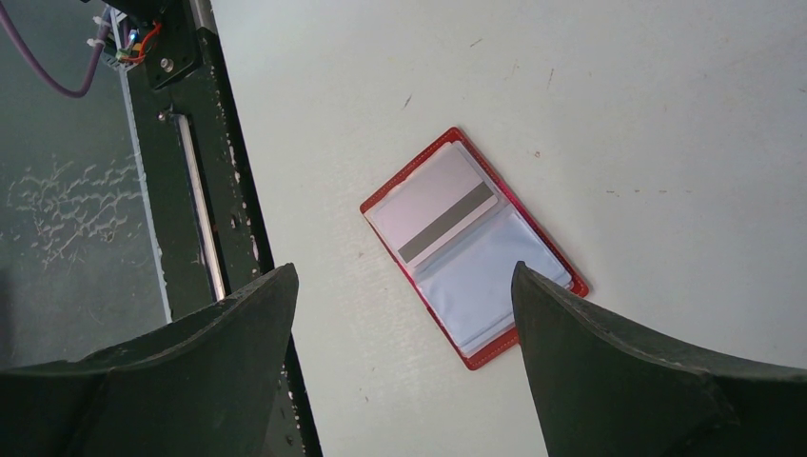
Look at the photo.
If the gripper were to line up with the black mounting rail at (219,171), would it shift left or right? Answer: From what I can see, left.
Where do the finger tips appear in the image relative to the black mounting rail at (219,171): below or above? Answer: In the image, the finger tips are below the black mounting rail at (219,171).
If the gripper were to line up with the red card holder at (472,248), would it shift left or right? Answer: From what I can see, right.
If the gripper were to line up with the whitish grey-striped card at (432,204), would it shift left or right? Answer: From what I can see, right.
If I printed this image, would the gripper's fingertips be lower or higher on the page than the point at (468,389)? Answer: The gripper's fingertips are higher in the image.
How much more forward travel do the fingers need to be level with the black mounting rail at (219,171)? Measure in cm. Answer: Around 22 centimeters forward.
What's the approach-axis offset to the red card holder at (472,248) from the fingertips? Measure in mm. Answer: Something like 98 millimeters.
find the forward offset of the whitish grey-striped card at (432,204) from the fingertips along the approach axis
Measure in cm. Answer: 13 centimeters ahead.
